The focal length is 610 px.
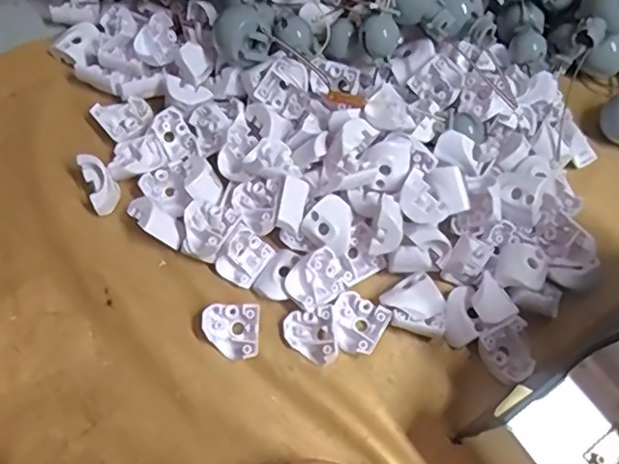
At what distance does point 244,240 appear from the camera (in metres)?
0.360

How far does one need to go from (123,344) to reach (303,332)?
105 millimetres

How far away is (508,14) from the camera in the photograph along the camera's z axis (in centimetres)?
45.1

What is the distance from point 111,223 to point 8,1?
0.224 m

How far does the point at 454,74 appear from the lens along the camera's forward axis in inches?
16.35

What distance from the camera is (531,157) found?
1.314 ft

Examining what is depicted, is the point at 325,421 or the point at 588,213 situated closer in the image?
the point at 325,421

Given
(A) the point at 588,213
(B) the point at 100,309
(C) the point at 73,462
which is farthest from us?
(A) the point at 588,213

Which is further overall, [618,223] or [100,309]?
[618,223]

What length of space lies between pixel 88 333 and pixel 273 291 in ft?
0.366

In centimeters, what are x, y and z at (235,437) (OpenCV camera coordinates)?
(-4.1, 11.3, 33.2)

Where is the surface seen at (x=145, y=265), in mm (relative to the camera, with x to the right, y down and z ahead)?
(-101, 21, 374)

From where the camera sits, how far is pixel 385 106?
372 mm

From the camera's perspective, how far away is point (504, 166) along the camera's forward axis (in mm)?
404

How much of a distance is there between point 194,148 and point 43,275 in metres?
0.124

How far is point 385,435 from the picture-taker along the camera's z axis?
13.29 inches

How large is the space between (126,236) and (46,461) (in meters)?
0.137

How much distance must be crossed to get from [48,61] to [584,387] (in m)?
0.406

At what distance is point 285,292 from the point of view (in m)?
0.356

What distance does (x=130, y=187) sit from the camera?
398 millimetres

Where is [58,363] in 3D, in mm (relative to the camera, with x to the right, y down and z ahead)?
(-144, 76, 349)

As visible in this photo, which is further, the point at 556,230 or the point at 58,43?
the point at 58,43

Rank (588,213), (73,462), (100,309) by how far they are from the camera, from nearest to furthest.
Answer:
(73,462), (100,309), (588,213)
